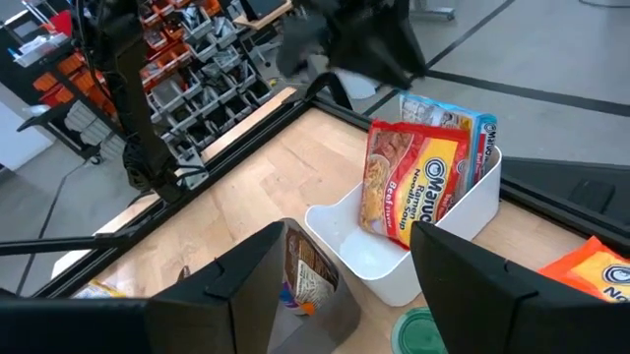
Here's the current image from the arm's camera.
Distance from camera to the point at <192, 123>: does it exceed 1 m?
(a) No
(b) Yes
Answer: b
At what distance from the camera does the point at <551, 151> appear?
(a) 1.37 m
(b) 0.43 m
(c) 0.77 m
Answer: a
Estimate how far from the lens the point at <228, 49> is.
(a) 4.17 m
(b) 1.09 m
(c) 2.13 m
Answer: c
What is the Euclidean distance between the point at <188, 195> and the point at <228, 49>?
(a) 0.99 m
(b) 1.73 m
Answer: b
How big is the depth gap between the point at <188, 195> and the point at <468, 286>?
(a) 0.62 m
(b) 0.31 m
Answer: a
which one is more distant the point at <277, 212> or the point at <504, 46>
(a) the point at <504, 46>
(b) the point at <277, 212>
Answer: a
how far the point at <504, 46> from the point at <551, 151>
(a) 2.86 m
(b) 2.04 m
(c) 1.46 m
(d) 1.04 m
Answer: d
